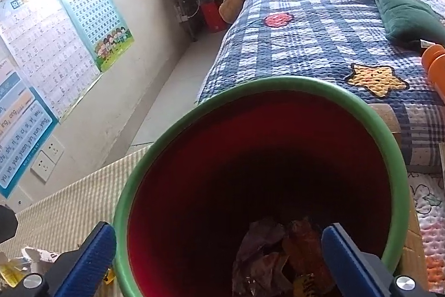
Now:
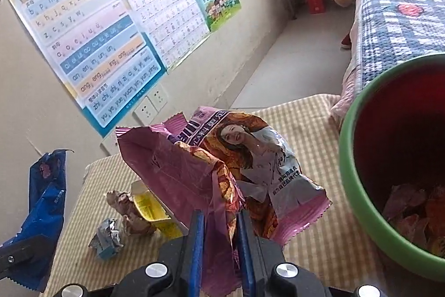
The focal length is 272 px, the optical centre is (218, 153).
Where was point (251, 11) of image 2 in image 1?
[145, 42]
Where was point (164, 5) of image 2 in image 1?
[51, 54]
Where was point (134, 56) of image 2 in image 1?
[25, 113]
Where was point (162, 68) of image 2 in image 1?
[53, 120]
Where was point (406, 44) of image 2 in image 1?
[255, 64]
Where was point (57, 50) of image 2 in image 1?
out of view
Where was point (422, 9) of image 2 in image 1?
[292, 17]
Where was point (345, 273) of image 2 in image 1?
out of view
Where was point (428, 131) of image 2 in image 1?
[266, 166]
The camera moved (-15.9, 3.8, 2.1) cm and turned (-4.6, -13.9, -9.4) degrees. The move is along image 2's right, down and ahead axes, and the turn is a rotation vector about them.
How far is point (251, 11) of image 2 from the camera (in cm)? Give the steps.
Match in image 1: (145, 42)
Lens distortion: too large to triangulate
Estimated depth ≈ 158.1 cm
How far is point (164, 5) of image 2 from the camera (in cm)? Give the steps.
Match in image 1: (51, 54)
Lens distortion: too large to triangulate
Estimated depth ≈ 100.9 cm
